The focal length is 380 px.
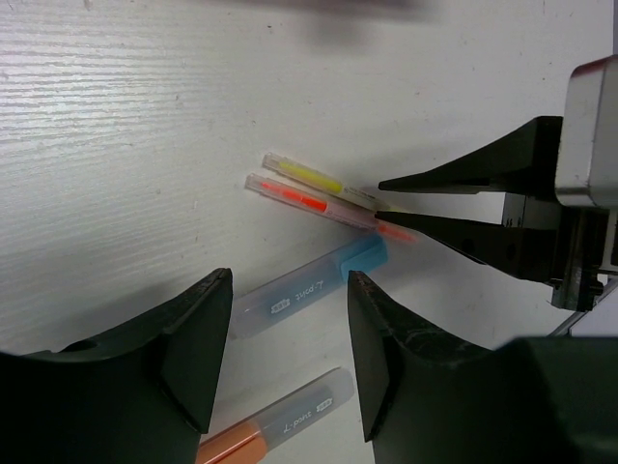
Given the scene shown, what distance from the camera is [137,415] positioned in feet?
0.22

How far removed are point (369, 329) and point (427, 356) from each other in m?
0.03

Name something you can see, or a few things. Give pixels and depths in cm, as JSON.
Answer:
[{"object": "blue tube", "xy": [309, 286], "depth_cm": 22.8}, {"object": "orange tube", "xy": [280, 425], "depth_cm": 22.8}]

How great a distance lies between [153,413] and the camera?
74mm

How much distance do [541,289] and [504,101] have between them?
0.23m

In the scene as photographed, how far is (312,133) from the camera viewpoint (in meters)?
0.23

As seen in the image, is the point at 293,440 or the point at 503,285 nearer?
the point at 293,440

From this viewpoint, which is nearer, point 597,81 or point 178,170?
point 597,81

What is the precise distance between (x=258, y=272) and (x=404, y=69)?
18.1 cm

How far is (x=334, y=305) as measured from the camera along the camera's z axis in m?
0.26

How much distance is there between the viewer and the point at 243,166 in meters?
0.21

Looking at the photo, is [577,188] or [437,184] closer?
[577,188]

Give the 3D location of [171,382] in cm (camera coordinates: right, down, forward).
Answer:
(-2.9, 3.2, 8.3)

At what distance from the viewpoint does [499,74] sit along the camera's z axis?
344 millimetres

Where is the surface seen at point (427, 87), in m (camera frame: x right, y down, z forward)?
(0.096, -0.113, 0.289)

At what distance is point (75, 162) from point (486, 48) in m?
0.33

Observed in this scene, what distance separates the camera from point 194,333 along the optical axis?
0.327ft

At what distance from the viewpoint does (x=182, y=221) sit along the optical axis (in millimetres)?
194
